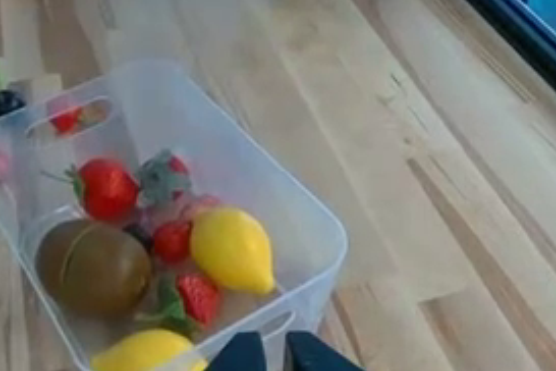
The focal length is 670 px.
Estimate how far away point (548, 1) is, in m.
2.12
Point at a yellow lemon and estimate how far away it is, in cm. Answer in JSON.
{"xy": [229, 235], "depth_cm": 33.1}
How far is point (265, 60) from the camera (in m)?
0.55
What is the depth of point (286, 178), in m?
0.34
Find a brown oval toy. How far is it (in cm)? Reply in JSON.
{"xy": [92, 261], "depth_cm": 35.5}
